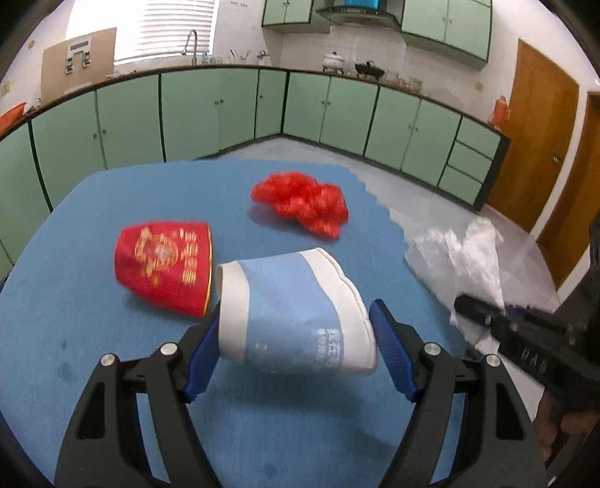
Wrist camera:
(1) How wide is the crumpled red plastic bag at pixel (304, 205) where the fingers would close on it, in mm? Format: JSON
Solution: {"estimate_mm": 53}
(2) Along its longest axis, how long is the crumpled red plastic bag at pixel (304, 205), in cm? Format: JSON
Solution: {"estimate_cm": 10.3}
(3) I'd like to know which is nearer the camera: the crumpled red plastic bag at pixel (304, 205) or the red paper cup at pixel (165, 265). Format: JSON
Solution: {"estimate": "red paper cup"}
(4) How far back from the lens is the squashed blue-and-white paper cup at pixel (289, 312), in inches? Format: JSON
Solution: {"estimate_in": 3.8}
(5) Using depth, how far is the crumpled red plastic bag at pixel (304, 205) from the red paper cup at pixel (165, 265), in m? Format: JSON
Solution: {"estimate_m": 0.147}
